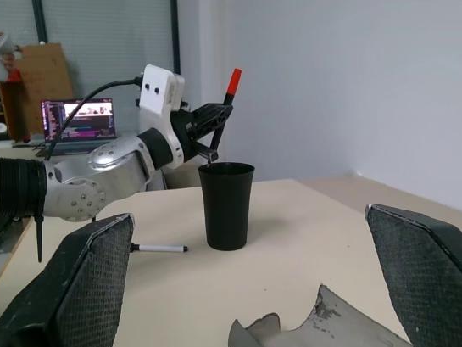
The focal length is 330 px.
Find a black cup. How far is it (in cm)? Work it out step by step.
Pixel: (226, 207)
Endpoints: (203, 206), (249, 206)
Size in the image = 249 - 203 = 46 px
True size: about 6.6 cm
Depth = focal length * true size / size in the image = 330 * 6.6 / 46 = 47.3 cm
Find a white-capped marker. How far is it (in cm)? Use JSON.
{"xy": [158, 249], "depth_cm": 47.9}
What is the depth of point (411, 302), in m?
0.08
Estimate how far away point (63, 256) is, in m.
0.07
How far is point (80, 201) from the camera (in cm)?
34.7
